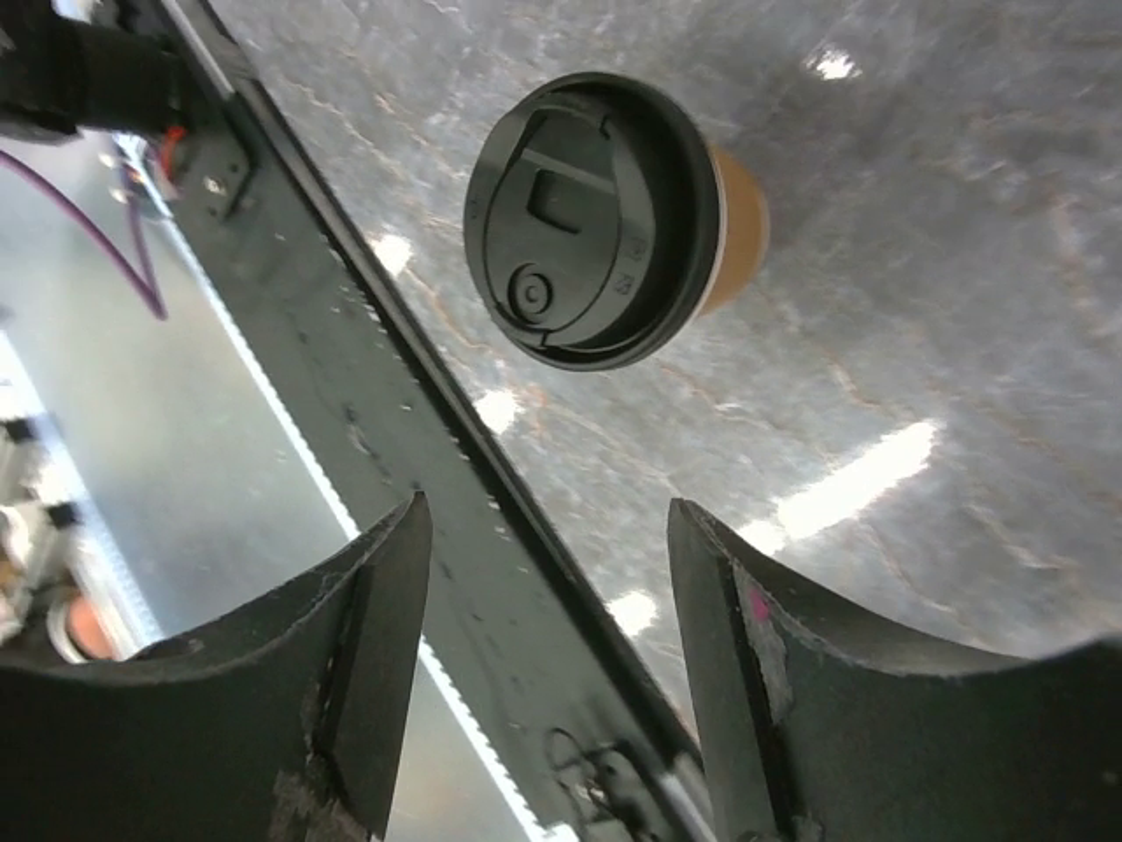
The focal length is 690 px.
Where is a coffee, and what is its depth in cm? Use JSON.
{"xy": [605, 220], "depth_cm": 19.2}
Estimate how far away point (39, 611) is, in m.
0.775
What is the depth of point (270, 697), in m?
0.067
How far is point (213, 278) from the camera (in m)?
0.488
